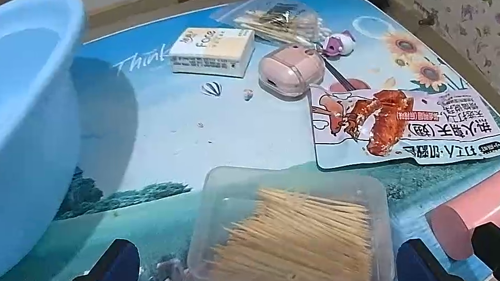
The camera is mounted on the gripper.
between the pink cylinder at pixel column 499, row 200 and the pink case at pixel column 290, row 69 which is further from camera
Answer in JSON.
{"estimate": "pink case"}
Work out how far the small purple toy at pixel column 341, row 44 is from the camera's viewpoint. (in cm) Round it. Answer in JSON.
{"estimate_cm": 26}
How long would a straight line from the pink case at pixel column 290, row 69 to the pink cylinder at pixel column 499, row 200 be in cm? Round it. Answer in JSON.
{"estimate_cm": 16}
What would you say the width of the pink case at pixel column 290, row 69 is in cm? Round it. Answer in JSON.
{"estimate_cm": 5}
